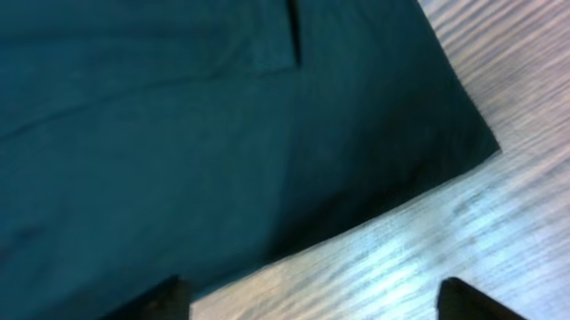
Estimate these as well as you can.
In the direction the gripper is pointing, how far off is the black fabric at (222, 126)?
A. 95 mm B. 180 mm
A
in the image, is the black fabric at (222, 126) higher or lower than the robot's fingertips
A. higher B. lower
A
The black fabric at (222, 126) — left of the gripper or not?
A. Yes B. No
A
